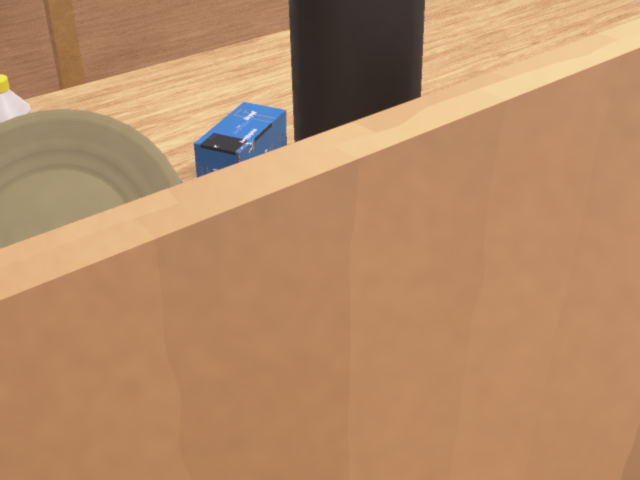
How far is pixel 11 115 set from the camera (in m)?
0.985

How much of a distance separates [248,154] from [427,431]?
2.256 feet

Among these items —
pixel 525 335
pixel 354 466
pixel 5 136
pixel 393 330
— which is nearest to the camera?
pixel 393 330

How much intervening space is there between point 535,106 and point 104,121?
1.578 ft

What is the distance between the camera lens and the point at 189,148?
113.4cm

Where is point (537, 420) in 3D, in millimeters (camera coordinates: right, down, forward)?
(116, 96, 422)

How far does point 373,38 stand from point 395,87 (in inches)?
0.97

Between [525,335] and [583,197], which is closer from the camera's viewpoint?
[583,197]

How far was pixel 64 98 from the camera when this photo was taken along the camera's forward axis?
1.272 m

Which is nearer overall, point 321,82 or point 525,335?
point 321,82

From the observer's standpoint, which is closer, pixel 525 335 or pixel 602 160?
pixel 602 160

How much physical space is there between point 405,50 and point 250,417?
165 millimetres

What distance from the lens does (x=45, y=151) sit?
0.688m

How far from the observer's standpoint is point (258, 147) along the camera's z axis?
3.331 feet

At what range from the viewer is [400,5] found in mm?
320

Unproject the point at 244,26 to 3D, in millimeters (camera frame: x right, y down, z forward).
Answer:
(-410, -1160, 4316)

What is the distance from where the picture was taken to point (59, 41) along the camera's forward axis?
328.7 cm

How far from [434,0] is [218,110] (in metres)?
0.684

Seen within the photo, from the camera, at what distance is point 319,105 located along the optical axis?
1.120 feet

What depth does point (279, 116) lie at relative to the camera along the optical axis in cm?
105.4

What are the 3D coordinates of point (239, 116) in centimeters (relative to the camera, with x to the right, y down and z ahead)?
(-10.7, -16.3, 105.1)

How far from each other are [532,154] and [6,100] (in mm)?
843

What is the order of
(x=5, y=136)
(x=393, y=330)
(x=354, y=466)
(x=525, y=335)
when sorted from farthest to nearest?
1. (x=5, y=136)
2. (x=525, y=335)
3. (x=354, y=466)
4. (x=393, y=330)
